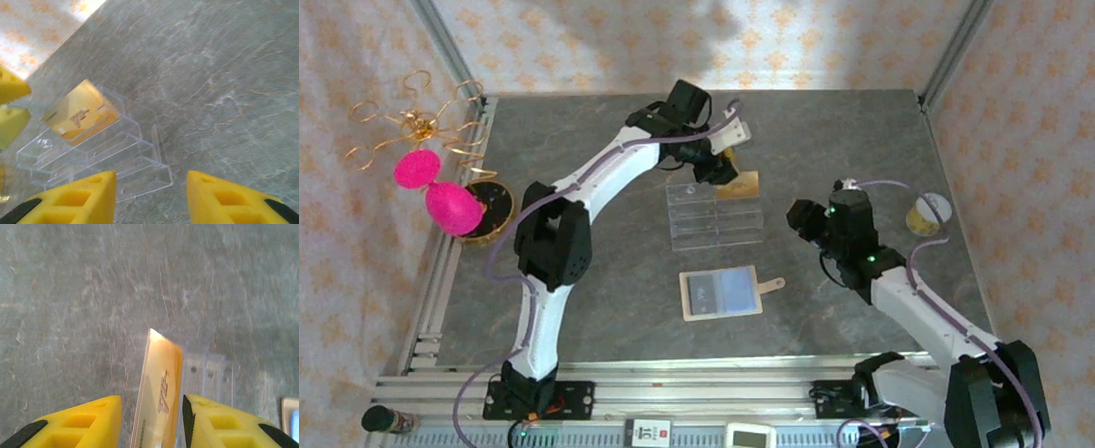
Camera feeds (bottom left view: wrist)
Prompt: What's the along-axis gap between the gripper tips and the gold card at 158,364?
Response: Approx. 0.048 m.

